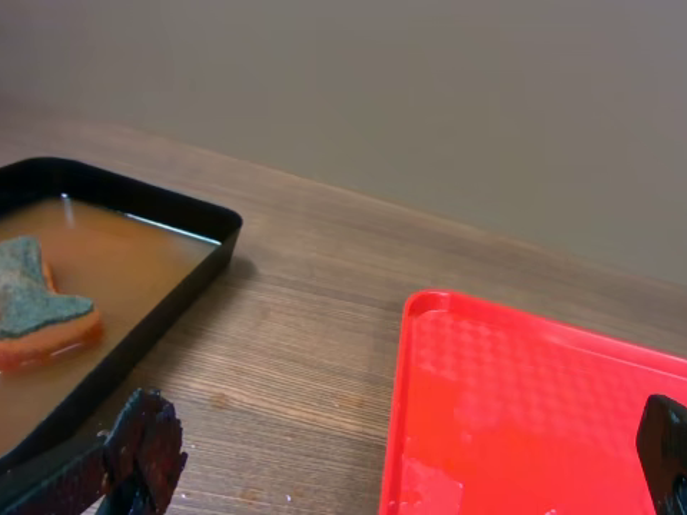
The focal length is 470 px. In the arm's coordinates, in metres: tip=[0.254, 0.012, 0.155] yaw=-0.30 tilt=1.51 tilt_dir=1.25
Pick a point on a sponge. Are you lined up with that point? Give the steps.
Sponge: at (20, 298)
Spot straight below the gripper: below the image
Error right in the image: about -0.192 m
Error up in the image: about 0.152 m
Image right, in the arm's axes = (cos(yaw), sin(yaw)) = (cos(-0.30), sin(-0.30)) = (0.955, -0.296)
Image up, in the arm's axes = (-sin(yaw), cos(yaw)) = (0.296, 0.955)
Move = error right * image right + error up * image up = -0.192 * (0.955, -0.296) + 0.152 * (0.296, 0.955) = (-0.138, 0.202) m
Goal = tip + move = (0.254, 0.012) + (-0.138, 0.202) = (0.116, 0.214) m
Length of the move = sqrt((-0.138)^2 + 0.202^2) = 0.245 m
Lined up (within 0.02 m)? 0.245 >= 0.02, so no
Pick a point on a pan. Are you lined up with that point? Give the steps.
Pan: at (165, 228)
Spot straight below the gripper: below the image
Error right in the image: about -0.177 m
Error up in the image: about 0.301 m
Image right, in the arm's axes = (cos(yaw), sin(yaw)) = (cos(-0.30), sin(-0.30)) = (0.955, -0.296)
Image up, in the arm's axes = (-sin(yaw), cos(yaw)) = (0.296, 0.955)
Move = error right * image right + error up * image up = -0.177 * (0.955, -0.296) + 0.301 * (0.296, 0.955) = (-0.080, 0.340) m
Goal = tip + move = (0.254, 0.012) + (-0.080, 0.340) = (0.174, 0.352) m
Length of the move = sqrt((-0.080)^2 + 0.340^2) = 0.349 m
Lined up (within 0.02 m)? 0.349 >= 0.02, so no
